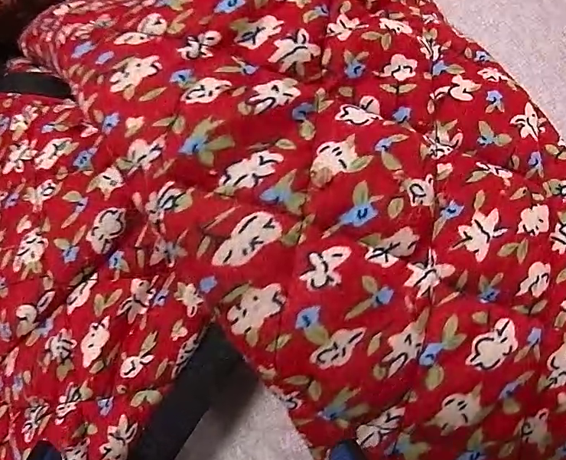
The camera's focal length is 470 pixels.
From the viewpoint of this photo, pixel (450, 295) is 116 millimeters away.
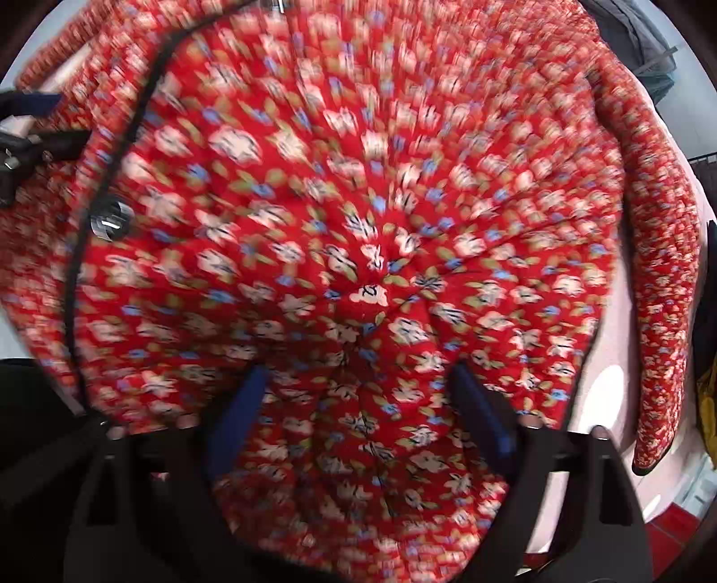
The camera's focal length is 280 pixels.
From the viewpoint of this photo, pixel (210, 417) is 69 millimeters away.
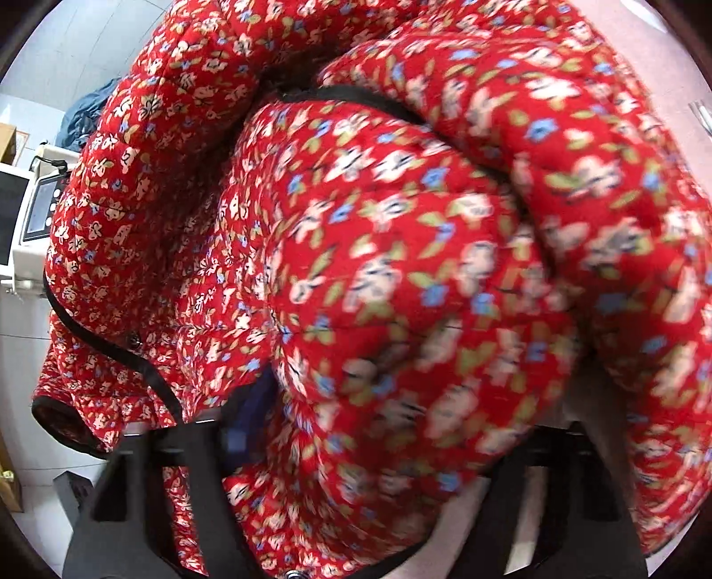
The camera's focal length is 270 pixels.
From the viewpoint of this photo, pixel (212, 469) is 54 millimeters away.
